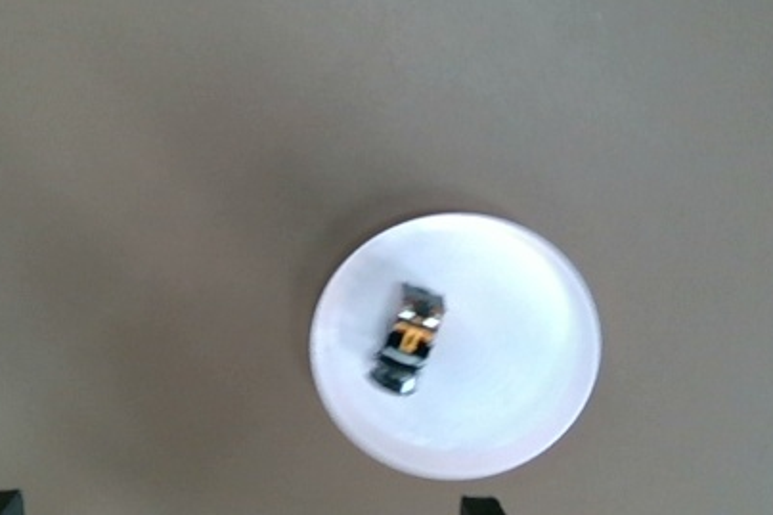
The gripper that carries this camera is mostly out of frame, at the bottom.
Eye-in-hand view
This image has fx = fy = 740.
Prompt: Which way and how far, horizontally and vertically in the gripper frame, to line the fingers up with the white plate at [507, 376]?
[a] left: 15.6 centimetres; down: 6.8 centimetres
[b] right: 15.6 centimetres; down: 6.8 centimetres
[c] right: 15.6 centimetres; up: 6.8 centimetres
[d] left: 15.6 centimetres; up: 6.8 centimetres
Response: [b]

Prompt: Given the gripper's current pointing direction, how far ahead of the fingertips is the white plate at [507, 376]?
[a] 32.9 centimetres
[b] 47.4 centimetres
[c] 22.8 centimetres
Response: [a]

